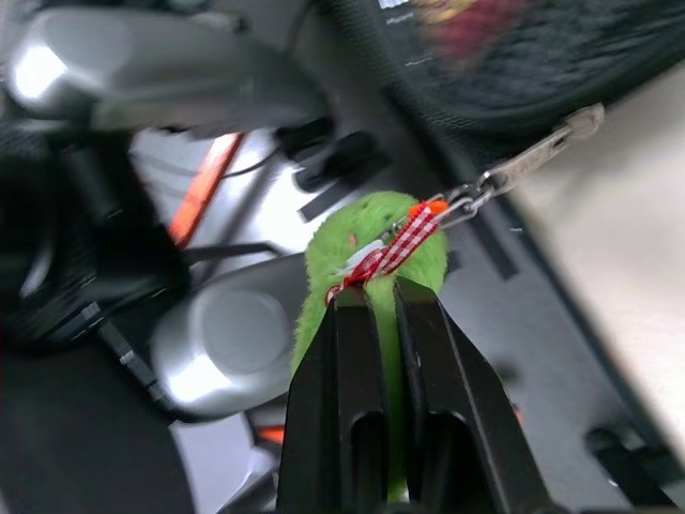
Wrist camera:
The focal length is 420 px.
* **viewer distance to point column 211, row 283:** 28.8 centimetres
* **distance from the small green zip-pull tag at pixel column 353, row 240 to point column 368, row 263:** 0.7 centimetres
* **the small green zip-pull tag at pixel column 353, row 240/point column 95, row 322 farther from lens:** point column 95, row 322
